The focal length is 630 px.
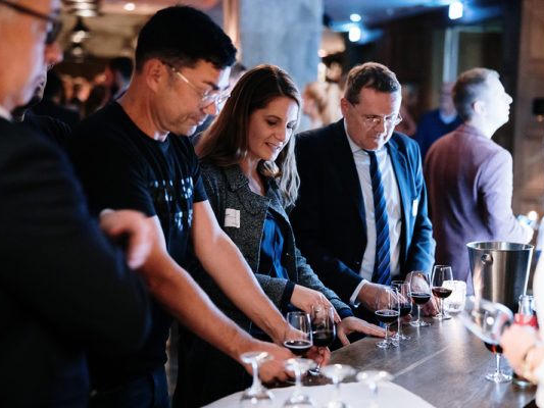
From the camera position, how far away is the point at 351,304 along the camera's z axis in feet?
8.39

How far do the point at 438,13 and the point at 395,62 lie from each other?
1253 mm

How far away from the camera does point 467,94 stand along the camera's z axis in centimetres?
362

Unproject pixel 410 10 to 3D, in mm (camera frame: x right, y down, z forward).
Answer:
(2073, -2888, 9426)

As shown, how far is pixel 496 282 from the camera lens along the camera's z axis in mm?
2247

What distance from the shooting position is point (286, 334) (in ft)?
6.09

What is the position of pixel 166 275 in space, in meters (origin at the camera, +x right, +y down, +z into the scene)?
(-0.27, 0.19, 1.64)

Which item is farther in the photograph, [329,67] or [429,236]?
[329,67]

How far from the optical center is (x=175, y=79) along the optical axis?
168 cm

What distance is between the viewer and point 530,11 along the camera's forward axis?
6635 millimetres

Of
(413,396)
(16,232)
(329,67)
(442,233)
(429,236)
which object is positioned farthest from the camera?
(329,67)

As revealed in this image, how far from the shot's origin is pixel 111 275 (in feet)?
3.37

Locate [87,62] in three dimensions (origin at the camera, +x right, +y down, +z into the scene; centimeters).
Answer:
(-399, -306, 1374)

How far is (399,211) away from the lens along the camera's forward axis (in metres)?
2.86

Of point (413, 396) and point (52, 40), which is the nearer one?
point (52, 40)

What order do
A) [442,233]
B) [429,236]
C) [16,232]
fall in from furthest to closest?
[442,233] → [429,236] → [16,232]

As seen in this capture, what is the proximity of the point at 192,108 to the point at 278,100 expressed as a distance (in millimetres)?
691

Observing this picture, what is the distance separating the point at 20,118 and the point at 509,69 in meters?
6.24

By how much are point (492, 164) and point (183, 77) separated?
2263 mm

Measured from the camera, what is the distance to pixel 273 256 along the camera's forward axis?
236 cm

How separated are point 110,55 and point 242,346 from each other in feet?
41.7

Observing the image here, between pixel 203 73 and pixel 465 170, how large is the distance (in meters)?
2.20

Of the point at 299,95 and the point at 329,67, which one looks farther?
the point at 329,67
